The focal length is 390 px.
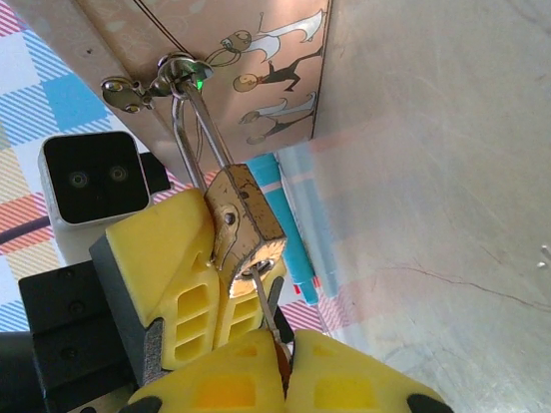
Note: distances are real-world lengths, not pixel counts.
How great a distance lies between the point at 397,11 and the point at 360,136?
0.062m

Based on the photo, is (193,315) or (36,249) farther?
(36,249)

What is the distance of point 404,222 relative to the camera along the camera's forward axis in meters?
0.132

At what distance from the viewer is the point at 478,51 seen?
0.068 meters

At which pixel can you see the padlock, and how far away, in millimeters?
(244, 225), 103 millimeters

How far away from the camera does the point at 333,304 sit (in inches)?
16.85

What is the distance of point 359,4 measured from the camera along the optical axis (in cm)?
11.0

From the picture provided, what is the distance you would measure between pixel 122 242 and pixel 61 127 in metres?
0.673

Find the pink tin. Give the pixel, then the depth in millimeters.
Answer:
[223, 24], 123 millimeters

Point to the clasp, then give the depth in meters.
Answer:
(157, 83), 0.132 meters

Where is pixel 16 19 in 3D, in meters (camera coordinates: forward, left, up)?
(0.653, 0.435, 0.315)

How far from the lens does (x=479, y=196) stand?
3.26 inches

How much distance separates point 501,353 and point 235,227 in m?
0.073

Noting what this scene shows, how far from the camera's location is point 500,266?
0.083 metres

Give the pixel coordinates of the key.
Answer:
(266, 306)

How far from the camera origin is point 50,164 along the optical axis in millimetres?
173

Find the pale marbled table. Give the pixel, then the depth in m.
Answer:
[461,164], 0.085 m

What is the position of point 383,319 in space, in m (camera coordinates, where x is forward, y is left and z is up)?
(0.211, -0.059, -0.061)

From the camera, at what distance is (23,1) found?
3.68 inches

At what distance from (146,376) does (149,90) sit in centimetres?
9.5

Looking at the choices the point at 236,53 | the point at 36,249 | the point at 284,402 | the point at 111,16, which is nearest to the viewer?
the point at 284,402

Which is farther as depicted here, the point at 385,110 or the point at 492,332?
the point at 385,110
